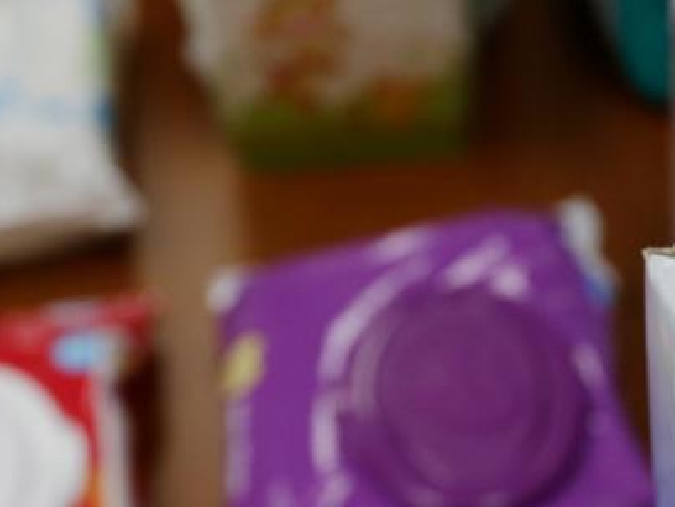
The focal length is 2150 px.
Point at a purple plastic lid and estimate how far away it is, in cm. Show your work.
Location: (464, 405)
Opposite edges: (350, 370), (580, 440)
Size in the image = √((580 - 350)² + (440 - 370)²) = 240 px
True size ≈ 6.9 cm
Distance = focal length · true size / size in the image = 2150 · 6.9 / 240 = 61.8 cm
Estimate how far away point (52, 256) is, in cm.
73.0
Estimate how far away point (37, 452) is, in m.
0.63
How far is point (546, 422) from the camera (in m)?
0.61
